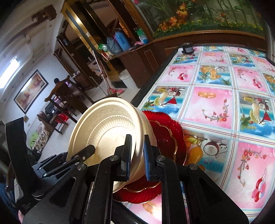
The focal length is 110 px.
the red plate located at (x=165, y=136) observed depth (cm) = 21
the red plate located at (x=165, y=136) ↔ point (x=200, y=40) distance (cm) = 122
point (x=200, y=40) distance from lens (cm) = 81
